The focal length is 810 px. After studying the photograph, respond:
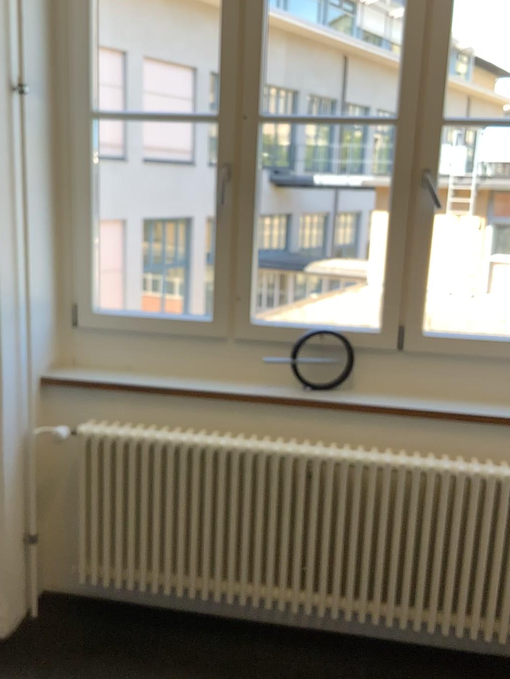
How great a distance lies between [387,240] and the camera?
2.87 meters

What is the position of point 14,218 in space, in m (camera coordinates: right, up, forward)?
(-0.79, 0.40, 2.62)

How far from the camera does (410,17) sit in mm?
2718

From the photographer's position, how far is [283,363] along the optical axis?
3.01 metres

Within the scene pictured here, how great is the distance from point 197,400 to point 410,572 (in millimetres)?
942

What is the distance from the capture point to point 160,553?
286 cm

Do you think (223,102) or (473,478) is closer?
(473,478)

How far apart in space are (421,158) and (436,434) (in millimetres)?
945

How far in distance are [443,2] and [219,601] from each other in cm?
219

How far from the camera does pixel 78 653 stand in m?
2.72

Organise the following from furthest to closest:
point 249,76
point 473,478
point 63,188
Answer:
point 63,188, point 249,76, point 473,478

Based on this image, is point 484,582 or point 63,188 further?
point 63,188

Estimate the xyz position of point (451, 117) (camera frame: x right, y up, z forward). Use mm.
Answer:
(659, 748, 2746)

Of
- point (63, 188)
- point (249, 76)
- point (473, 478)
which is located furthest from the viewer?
point (63, 188)

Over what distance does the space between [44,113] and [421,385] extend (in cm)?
168

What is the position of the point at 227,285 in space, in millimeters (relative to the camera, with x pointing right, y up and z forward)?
(-103, 201, 2983)

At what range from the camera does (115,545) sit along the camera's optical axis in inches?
115

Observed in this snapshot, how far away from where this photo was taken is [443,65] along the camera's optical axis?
8.89 feet

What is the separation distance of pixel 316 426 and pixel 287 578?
21.3 inches

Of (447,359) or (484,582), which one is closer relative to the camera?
(484,582)

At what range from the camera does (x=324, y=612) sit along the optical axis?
286 centimetres

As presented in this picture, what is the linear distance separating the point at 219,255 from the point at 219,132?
1.44ft

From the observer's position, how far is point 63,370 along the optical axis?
312 centimetres
